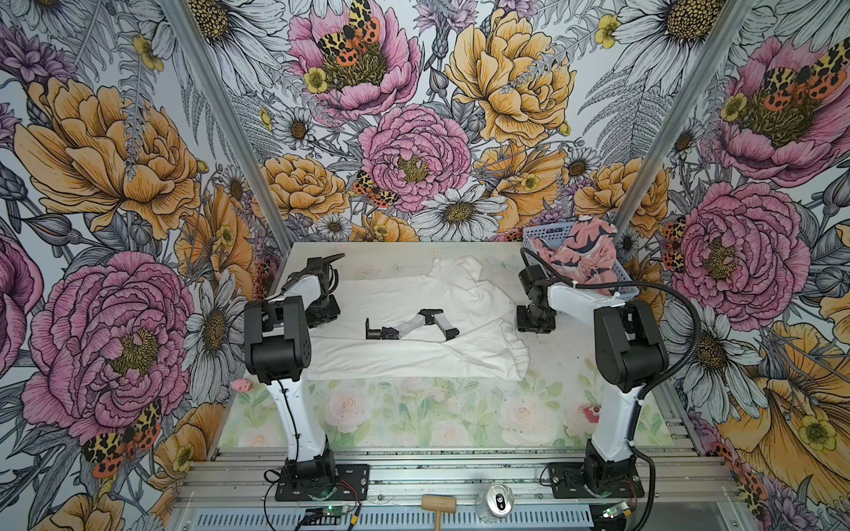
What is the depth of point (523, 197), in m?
1.122
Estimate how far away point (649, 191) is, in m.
1.053
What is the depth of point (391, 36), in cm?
78.3
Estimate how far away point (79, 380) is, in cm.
53.9
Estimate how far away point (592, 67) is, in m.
0.833
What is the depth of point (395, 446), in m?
0.807
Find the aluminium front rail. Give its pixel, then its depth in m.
(226, 479), 0.781 m
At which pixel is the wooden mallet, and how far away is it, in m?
(442, 501), 0.716 m
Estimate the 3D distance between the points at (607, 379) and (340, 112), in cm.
89.0
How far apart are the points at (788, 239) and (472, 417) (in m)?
0.751
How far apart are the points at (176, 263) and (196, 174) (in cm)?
22.2
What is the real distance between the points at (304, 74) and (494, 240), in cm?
79.3
